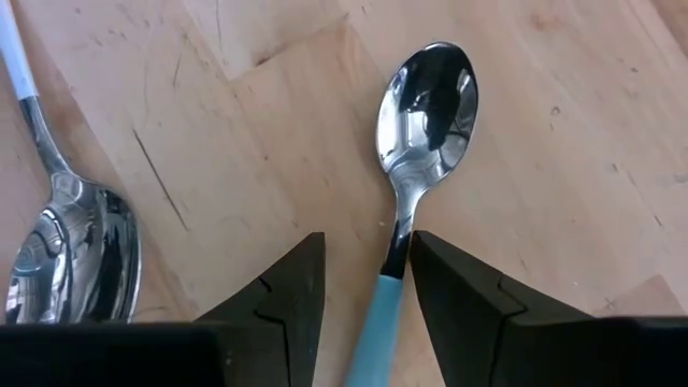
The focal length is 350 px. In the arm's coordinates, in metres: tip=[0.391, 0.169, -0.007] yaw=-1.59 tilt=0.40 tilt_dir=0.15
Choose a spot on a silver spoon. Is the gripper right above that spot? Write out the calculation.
Silver spoon: pixel (75, 278)
Where the gripper would land: (376, 253)
Gap right in the picture ≈ -0.080 m
Gap up in the picture ≈ -0.006 m
Picture right, in the arm's axes = (cos(yaw), sin(yaw)) = (cos(-1.59), sin(-1.59)) = (-0.019, -1.000)
Picture up, in the arm's axes = (-sin(yaw), cos(yaw)) = (1.000, -0.019)
Move = gap right · picture right + gap up · picture up = -0.080 · (-0.019, -1.000) + (-0.006) · (1.000, -0.019) = (-0.004, 0.080) m
Target = tip + move = (0.391, 0.169) + (-0.004, 0.080) = (0.387, 0.249) m
Length of the move = √((-0.004)² + 0.080²) = 0.080 m
Lined up (within 0.02 m)? 0.080 ≥ 0.02, so no
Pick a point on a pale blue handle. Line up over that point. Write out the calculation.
Pale blue handle: pixel (373, 355)
Where the gripper would land: (376, 253)
Gap right in the picture ≈ -0.001 m
Gap up in the picture ≈ -0.029 m
Picture right, in the arm's axes = (cos(yaw), sin(yaw)) = (cos(-1.59), sin(-1.59)) = (-0.019, -1.000)
Picture up, in the arm's axes = (-sin(yaw), cos(yaw)) = (1.000, -0.019)
Move = gap right · picture right + gap up · picture up = -0.001 · (-0.019, -1.000) + (-0.029) · (1.000, -0.019) = (-0.029, 0.002) m
Target = tip + move = (0.391, 0.169) + (-0.029, 0.002) = (0.362, 0.171) m
Length of the move = √((-0.029)² + 0.002²) = 0.029 m
Lined up before moving (within 0.02 m)? 0.029 ≥ 0.02, so no
